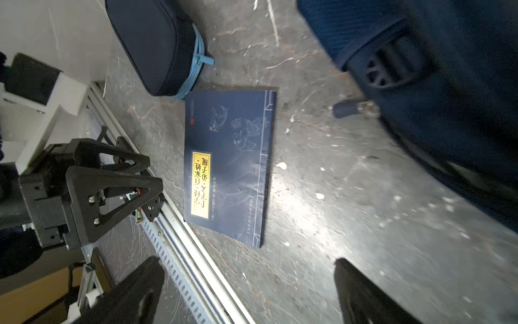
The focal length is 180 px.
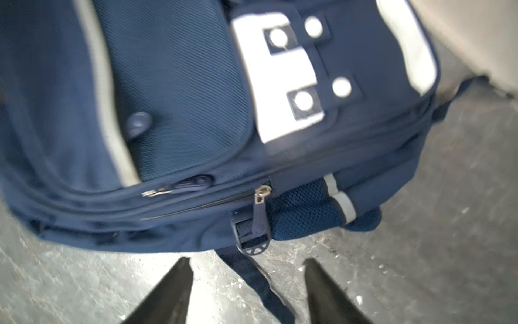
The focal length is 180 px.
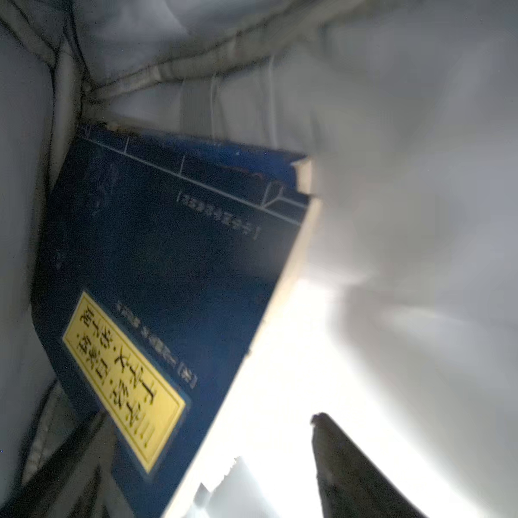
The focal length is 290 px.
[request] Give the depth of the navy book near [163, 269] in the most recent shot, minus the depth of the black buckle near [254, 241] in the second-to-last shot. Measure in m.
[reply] -0.031 metres
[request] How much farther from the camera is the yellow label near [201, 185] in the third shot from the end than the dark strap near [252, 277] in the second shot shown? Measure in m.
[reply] 0.038 metres
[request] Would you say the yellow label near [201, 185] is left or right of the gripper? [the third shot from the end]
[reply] left
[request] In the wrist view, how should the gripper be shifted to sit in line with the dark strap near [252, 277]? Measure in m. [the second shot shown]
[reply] 0.000 metres right / 0.133 metres down
